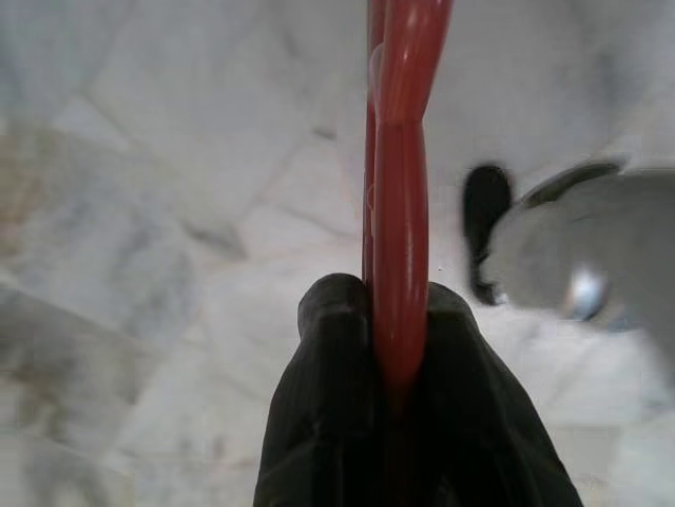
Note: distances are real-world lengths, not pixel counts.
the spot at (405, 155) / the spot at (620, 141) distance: 65.2 cm
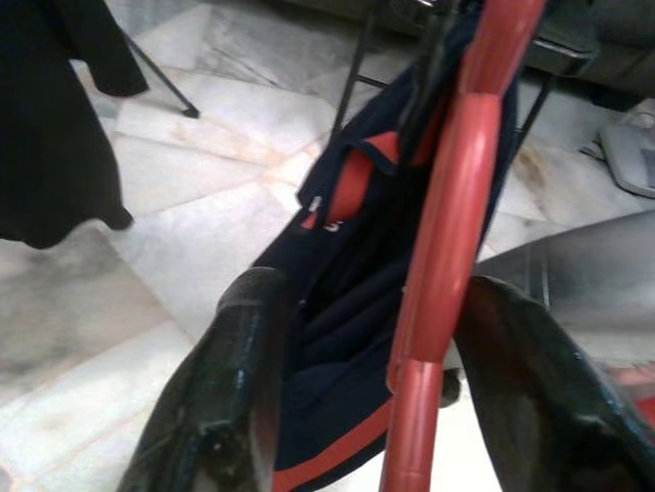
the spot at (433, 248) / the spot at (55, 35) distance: 49.2 cm
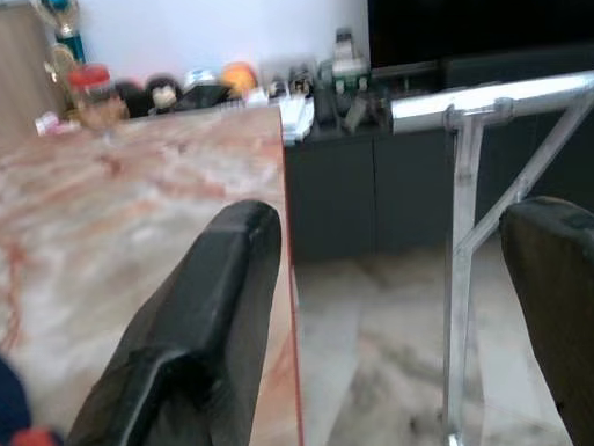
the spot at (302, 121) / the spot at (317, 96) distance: 20.6 cm
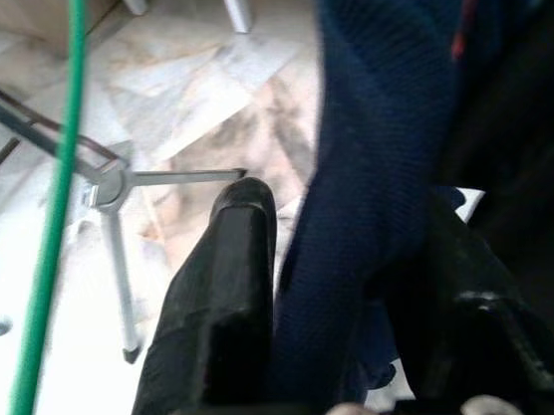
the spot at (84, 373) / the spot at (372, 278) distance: 94.0 cm
